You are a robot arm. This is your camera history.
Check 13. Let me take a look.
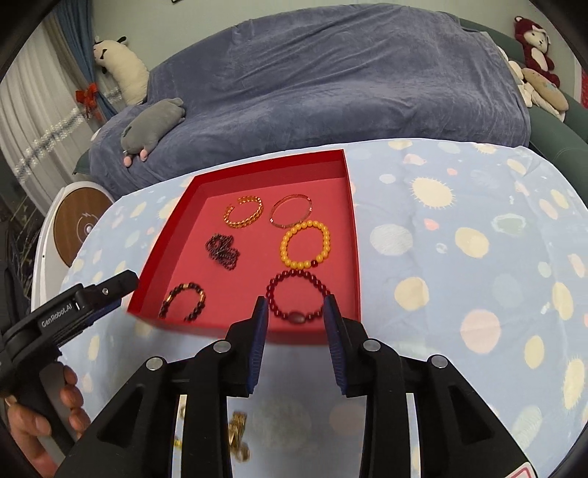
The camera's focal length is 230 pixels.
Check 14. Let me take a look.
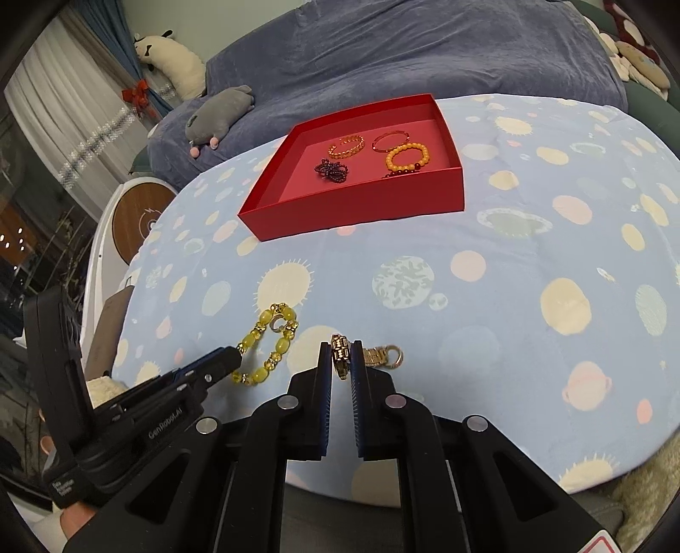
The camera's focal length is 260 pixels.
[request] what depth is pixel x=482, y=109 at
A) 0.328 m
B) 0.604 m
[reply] A
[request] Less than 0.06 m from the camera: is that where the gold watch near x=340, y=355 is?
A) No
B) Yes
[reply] A
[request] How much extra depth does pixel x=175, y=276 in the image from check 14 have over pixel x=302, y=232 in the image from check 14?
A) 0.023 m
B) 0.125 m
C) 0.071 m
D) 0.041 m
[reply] C
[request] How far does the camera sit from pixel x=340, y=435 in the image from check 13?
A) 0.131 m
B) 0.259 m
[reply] A
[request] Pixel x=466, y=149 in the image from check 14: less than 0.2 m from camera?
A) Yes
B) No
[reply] B
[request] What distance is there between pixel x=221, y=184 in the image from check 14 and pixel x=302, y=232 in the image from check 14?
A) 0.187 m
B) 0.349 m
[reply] B
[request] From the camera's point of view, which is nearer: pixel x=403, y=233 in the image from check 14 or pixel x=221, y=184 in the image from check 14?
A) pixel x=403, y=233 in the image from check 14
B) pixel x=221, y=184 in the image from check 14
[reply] A
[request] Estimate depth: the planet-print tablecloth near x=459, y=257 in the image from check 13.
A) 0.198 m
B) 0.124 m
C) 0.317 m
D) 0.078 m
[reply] A
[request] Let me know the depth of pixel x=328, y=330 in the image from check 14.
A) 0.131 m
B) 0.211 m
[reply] B
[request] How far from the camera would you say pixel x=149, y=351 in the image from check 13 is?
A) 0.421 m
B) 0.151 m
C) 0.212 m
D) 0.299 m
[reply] C
